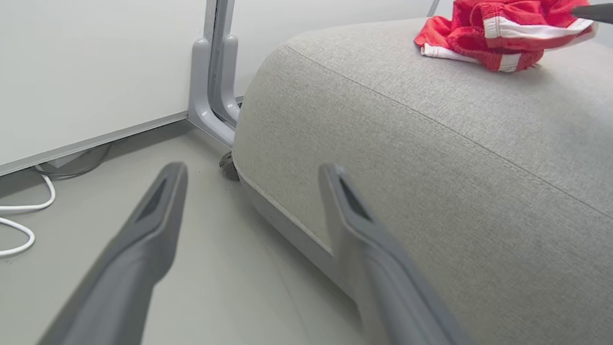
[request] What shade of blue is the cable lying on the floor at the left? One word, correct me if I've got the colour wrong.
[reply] White
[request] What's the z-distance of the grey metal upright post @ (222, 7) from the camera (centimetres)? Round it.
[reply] 67cm
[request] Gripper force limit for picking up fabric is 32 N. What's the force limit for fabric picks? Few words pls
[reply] 32 N
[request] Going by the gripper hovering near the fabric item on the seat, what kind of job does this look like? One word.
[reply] Tidying
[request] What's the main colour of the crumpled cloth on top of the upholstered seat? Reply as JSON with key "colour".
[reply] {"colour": "red"}
